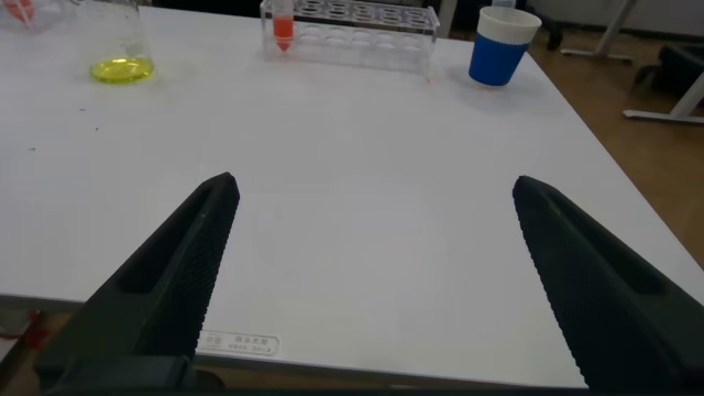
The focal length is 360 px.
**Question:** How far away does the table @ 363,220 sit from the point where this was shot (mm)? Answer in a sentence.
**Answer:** The camera sees the table @ 363,220 at a depth of 306 mm.

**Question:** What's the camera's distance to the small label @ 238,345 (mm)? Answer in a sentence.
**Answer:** Seen from the camera, the small label @ 238,345 lies at a depth of 220 mm.

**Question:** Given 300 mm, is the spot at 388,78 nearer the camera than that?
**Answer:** No.

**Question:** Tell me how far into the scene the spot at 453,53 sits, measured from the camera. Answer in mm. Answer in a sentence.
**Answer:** The camera is separated from the spot at 453,53 by 590 mm.

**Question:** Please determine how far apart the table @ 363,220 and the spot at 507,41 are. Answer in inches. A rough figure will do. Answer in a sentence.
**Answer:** The real-world distance between the table @ 363,220 and the spot at 507,41 is approximately 13 in.

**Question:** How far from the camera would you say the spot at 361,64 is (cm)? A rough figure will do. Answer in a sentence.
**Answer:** The estimated depth of the spot at 361,64 from the camera is 52 cm.

